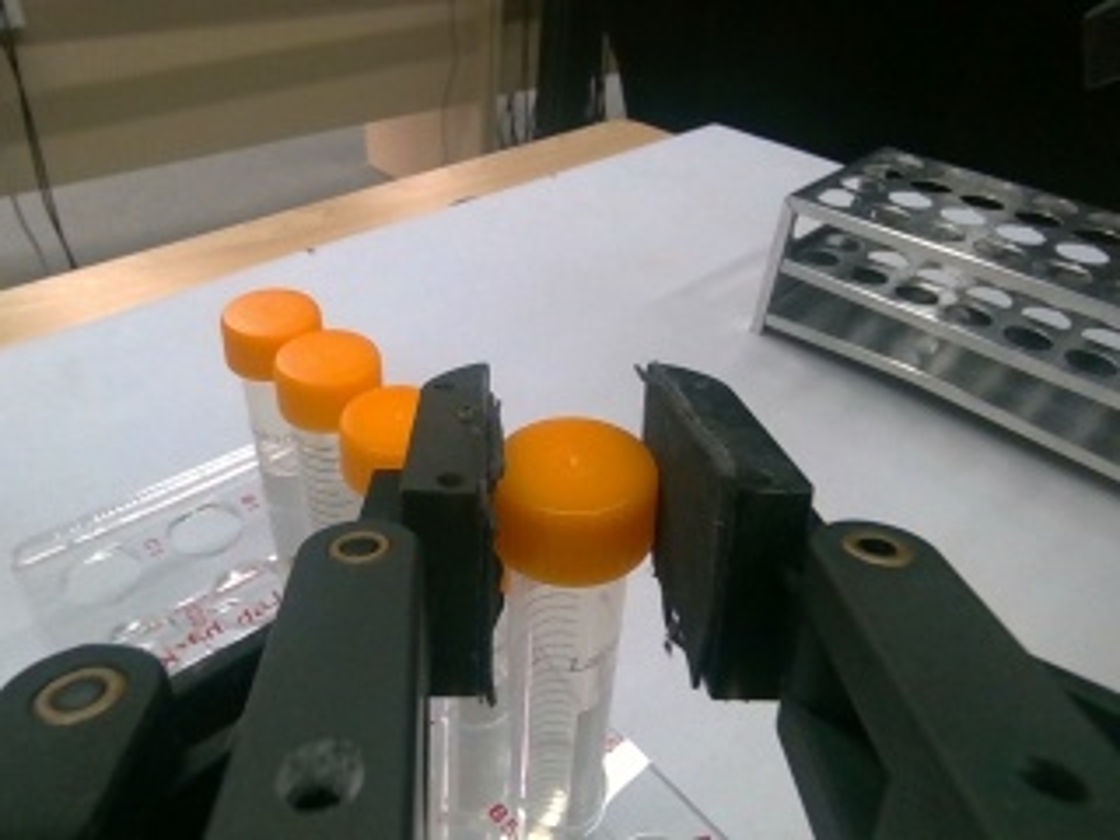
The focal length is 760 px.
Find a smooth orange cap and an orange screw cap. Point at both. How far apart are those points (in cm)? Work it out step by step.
Smooth orange cap: at (271, 316), depth ≈ 15.8 cm
Orange screw cap: at (327, 362), depth ≈ 14.5 cm
Difference across the image ≈ 1.8 cm
Depth difference = 15.8 − 14.5 = 1.3 cm
Straight-line distance = √(difference across the image² + depth difference²) = √(1.8² + 1.3²) = 2.2 cm
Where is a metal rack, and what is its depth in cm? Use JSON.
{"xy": [1065, 288], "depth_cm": 28.2}
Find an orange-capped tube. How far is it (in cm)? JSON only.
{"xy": [579, 484], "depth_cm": 9.4}
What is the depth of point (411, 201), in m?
0.560
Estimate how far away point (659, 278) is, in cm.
43.4
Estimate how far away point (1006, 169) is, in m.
1.018
